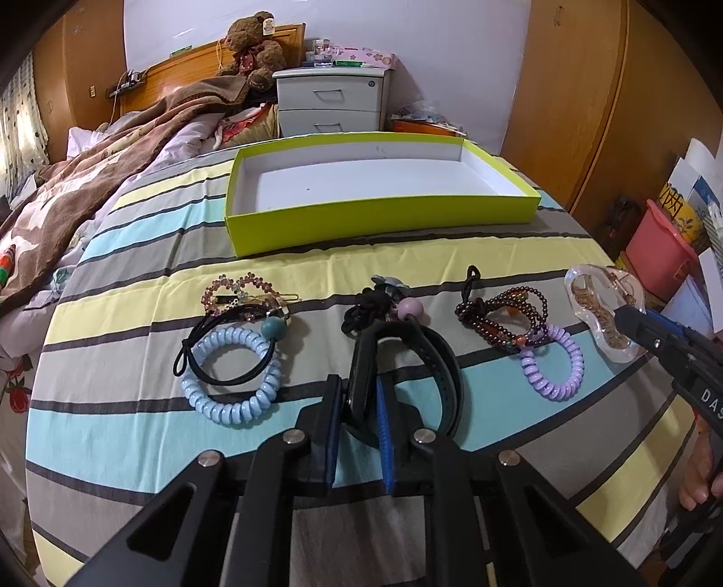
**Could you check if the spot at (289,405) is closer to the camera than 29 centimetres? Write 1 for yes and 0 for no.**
1

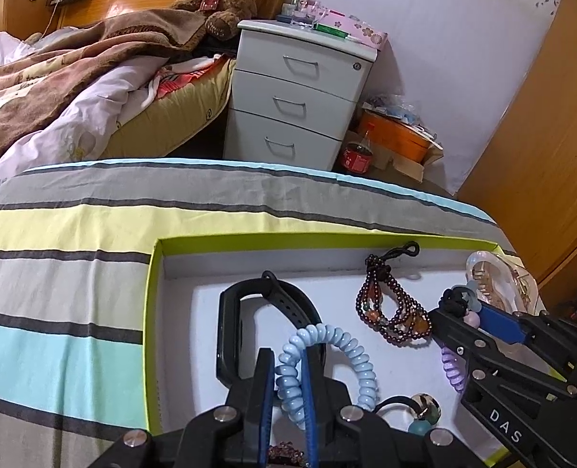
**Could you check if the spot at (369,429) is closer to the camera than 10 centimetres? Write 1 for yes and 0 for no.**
1

